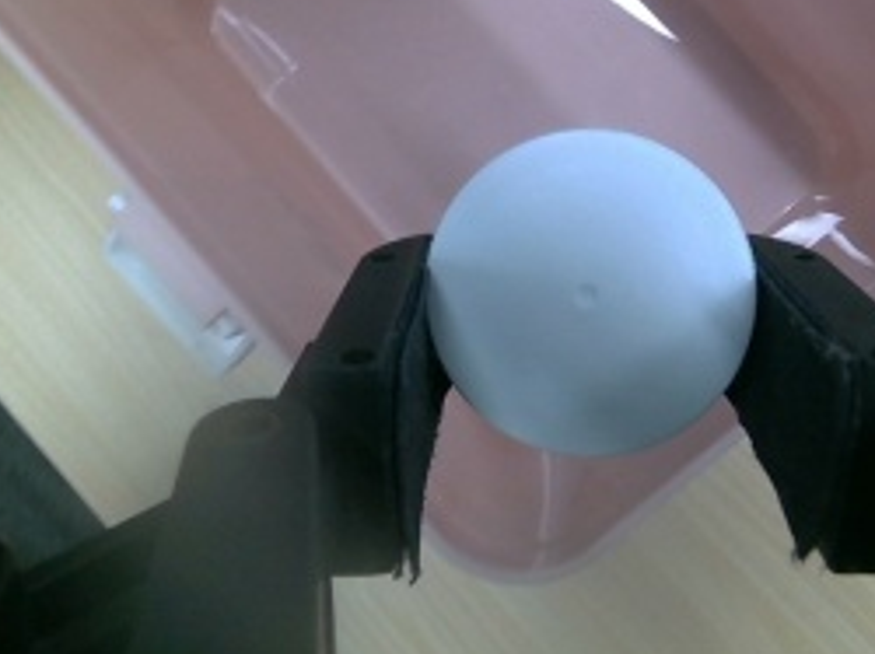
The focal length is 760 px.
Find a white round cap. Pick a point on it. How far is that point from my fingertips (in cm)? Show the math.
Where the fingertips would meet: at (576, 295), depth ≈ 11.2 cm
White round cap: at (593, 260), depth ≈ 8.3 cm
Ahead = object depth − fingertip depth = 8.3 − 11.2 = -2.9 cm
Right of the fingertips ≈ 0.0 cm
Down from the fingertips ≈ -0.6 cm
Straight-line distance = √(ahead² + right² + down²) = √((-2.9)² + 0.0² + (-0.6)²) = 3.0 cm
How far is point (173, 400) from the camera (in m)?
0.31
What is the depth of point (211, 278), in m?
0.17
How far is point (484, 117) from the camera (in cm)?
28.5
